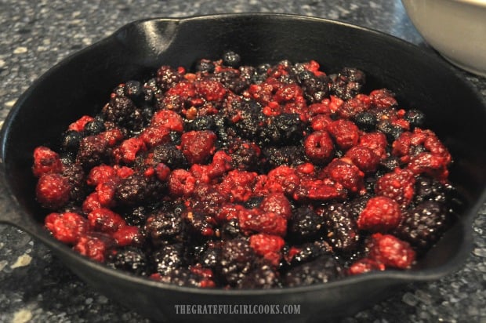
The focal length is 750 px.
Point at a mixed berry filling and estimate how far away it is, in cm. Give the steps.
Position in the image: (248, 177)
Edges: (35, 174), (446, 177)
Size in the image = sqrt((446 - 35)^2 + (177 - 174)^2) = 411 px
Actual size: about 23.6 cm
Depth = focal length * actual size / size in the image = 750 * 23.6 / 411 = 43.1 cm
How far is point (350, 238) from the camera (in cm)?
39.3
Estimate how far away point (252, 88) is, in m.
0.506
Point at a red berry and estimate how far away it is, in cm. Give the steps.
Position in the image: (262, 223)
Edges: (238, 218), (286, 226)
Size in the image = sqrt((286 - 238)^2 + (226 - 218)^2) = 49 px
Actual size: about 2.5 cm
Depth = focal length * actual size / size in the image = 750 * 2.5 / 49 = 38.3 cm
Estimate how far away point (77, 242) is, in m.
0.389
